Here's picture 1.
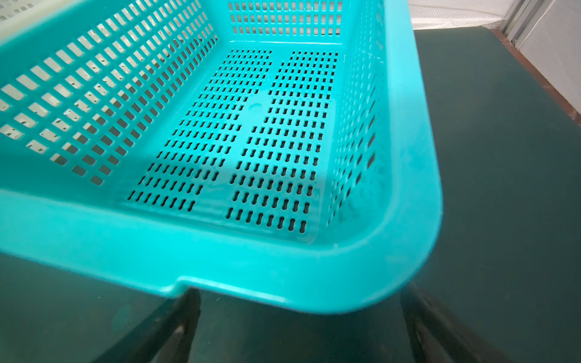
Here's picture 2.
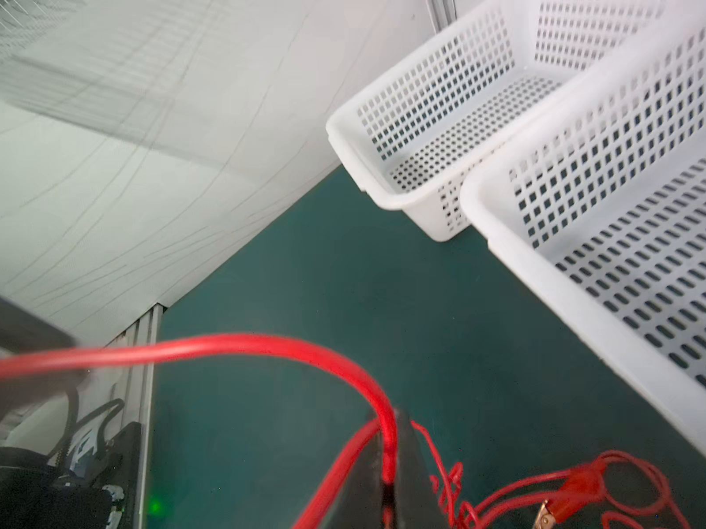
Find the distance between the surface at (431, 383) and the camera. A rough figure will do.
About 25 centimetres
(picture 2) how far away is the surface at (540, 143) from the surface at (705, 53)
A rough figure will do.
About 15 centimetres
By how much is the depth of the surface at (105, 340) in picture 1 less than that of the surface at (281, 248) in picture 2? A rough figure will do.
36 centimetres
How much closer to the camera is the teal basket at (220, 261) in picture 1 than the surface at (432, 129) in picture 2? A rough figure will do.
40 centimetres
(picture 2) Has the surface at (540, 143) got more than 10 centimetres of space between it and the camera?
Yes
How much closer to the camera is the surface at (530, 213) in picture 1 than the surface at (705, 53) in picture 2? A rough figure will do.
4 centimetres
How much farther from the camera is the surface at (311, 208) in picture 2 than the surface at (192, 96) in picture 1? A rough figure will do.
26 centimetres
